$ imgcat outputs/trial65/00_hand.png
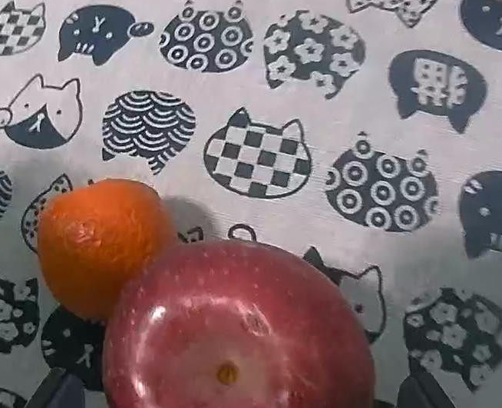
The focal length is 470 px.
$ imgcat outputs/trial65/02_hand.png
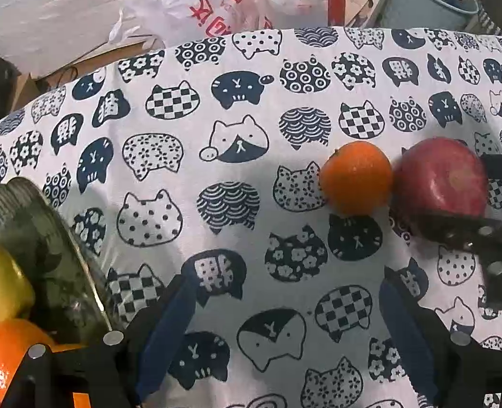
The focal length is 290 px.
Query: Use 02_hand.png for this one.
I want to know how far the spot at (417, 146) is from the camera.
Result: approx. 0.159 metres
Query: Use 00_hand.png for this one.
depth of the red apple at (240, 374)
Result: approx. 0.097 metres
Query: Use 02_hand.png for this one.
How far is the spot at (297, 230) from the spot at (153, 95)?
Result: approx. 0.147 metres
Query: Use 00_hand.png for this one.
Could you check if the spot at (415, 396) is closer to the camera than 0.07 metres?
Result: no
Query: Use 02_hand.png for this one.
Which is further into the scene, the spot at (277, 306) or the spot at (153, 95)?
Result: the spot at (153, 95)
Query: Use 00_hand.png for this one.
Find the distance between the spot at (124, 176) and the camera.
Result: approx. 0.183 metres
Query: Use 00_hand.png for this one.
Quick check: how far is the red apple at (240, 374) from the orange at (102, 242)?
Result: approx. 0.060 metres
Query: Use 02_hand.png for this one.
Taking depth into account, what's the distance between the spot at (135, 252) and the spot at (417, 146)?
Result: approx. 0.184 metres
